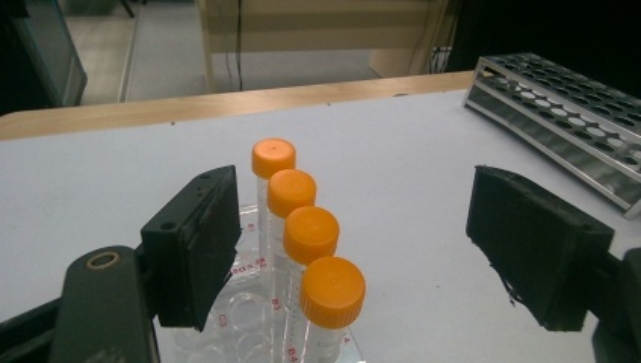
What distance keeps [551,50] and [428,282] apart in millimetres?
1172

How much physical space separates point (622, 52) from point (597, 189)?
82.5 centimetres

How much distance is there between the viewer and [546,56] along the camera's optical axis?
109.7 cm

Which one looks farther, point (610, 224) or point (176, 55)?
point (176, 55)

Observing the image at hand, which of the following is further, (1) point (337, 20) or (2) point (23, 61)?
(1) point (337, 20)

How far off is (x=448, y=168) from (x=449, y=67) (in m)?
1.315

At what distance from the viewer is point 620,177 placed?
33.5 centimetres

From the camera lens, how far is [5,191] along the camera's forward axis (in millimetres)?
278

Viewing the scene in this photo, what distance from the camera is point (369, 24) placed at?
5.093 feet

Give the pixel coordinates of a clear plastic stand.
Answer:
[242, 301]

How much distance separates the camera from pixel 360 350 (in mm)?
206

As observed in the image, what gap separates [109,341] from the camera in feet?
0.147

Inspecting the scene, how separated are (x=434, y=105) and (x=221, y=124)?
0.300m

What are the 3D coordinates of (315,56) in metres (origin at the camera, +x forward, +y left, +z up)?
(2.400, 0.038, 0.915)

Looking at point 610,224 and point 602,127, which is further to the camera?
point 602,127

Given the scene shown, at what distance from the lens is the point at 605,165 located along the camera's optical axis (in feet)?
1.143

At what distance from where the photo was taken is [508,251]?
85mm

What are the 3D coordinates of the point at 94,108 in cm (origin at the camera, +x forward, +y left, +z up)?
(42.5, 29.5, 9.6)
